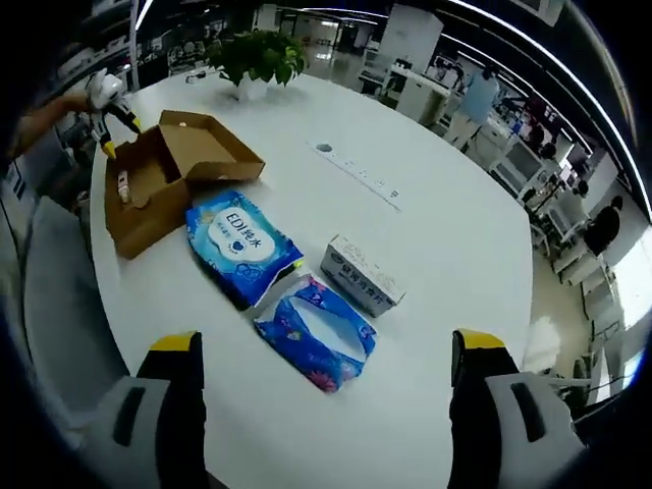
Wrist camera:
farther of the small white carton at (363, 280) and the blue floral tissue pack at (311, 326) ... small white carton
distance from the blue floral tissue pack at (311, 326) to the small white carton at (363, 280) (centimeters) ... 9
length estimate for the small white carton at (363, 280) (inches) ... 4
